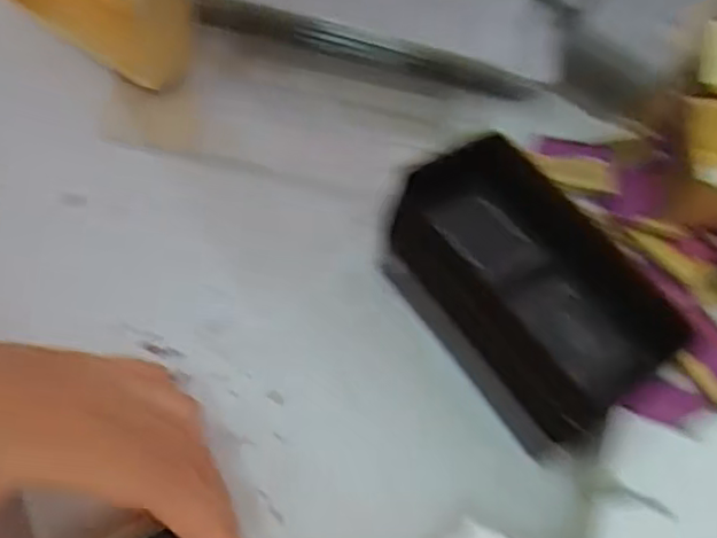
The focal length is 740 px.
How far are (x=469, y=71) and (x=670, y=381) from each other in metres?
0.18

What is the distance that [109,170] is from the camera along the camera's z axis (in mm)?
327

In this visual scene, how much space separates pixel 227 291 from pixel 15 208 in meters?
0.10

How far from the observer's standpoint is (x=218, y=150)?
338 millimetres

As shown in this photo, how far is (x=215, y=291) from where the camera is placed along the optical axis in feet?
0.99

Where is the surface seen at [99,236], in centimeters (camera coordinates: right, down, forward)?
(-10.9, -1.3, 31.0)

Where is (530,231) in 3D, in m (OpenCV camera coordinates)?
(0.069, -0.015, 0.295)

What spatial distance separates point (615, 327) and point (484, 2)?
0.21m

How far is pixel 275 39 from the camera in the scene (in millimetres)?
381

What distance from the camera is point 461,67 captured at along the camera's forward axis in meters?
0.38

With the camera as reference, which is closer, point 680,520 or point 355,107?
point 680,520

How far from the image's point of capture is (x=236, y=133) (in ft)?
1.14

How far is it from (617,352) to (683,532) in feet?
0.21

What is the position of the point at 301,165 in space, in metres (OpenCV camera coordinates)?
(-0.026, -0.047, 0.338)

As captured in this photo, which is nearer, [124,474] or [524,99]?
[124,474]

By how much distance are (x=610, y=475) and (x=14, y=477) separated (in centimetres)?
19.4

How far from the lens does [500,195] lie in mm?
300

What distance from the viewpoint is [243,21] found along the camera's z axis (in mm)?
375

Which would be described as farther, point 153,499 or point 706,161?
point 706,161

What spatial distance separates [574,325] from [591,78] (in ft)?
0.55

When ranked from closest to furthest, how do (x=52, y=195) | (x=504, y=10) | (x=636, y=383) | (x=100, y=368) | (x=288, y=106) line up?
(x=100, y=368) < (x=636, y=383) < (x=52, y=195) < (x=288, y=106) < (x=504, y=10)

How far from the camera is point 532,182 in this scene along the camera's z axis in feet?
0.97

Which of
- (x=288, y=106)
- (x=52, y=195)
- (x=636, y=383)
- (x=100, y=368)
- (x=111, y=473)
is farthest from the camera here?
(x=288, y=106)
